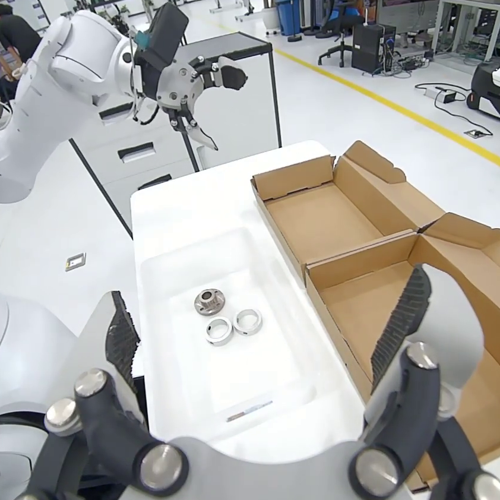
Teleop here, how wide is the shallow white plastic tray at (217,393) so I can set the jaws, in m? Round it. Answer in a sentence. The shallow white plastic tray at (217,393) has a width of 0.27 m.
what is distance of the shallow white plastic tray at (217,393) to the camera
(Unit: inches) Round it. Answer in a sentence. Seen from the camera, the shallow white plastic tray at (217,393) lies at a depth of 17 in.
